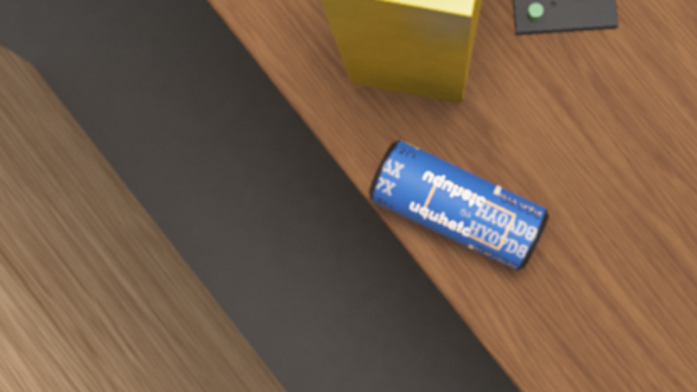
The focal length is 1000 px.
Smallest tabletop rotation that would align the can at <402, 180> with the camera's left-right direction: 26°
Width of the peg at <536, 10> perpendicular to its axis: 0.011 metres
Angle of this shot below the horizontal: 81°
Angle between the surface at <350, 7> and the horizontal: 90°
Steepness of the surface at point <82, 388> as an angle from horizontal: 90°
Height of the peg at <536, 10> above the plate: 0.016 metres
